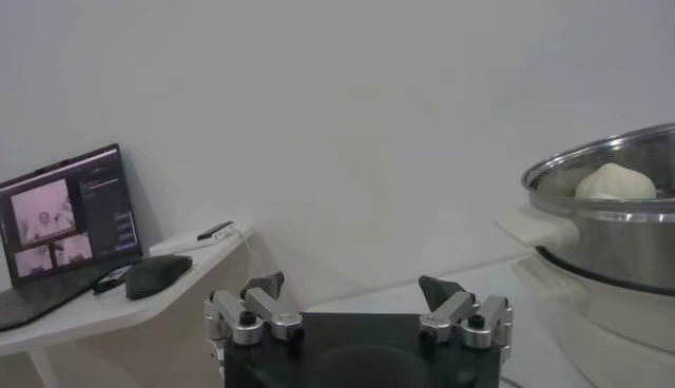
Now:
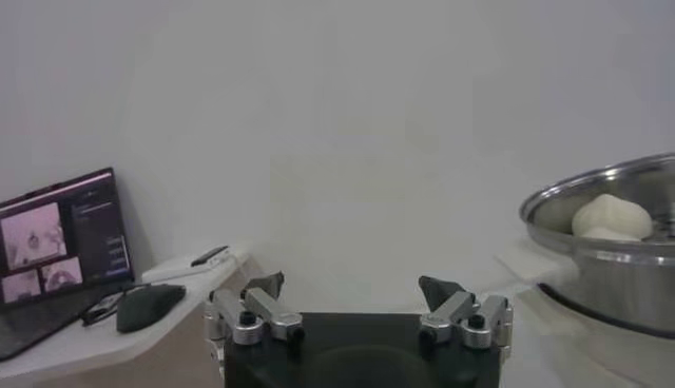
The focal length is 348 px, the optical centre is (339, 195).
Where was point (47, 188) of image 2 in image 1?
[56, 164]
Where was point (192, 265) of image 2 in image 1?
[198, 239]
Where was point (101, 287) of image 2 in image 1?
[111, 261]
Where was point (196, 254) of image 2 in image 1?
[202, 229]
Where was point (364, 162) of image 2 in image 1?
[368, 137]
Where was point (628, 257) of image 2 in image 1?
[629, 216]
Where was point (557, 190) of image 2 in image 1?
[561, 160]
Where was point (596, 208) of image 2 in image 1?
[600, 176]
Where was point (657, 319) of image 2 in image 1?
[655, 277]
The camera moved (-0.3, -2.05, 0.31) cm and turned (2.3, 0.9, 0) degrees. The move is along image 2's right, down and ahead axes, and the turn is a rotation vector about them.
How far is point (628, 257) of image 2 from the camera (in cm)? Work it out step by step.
Match in image 1: (629, 216)
Lens distortion: small
With the camera's turn undone = (629, 216) rotated by (-2.3, -0.9, 0) degrees = (621, 230)
Shift in y = 230 - 257 = -27 px
Pixels from centre = 230 - 195 = 35 px
Depth = (focal length · move down - pixels from centre · move ahead) / shift = (348 · (-2.05) - 35 · 0.31) / (-27) = (-713.4 - 10.85) / (-27) = -724.25 / (-27) = 26.8 cm
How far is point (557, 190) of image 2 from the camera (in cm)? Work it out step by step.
Match in image 1: (561, 160)
Lens distortion: small
With the camera's turn undone = (561, 160) rotated by (-2.3, -0.9, 0) degrees = (553, 174)
Shift in y = 174 - 190 = -16 px
Pixels from centre = 174 - 195 = -21 px
Depth = (focal length · move down - pixels from centre · move ahead) / shift = (348 · (-2.05) - (-21) · 0.31) / (-16) = (-713.4 - (-6.51)) / (-16) = -706.89 / (-16) = 44.2 cm
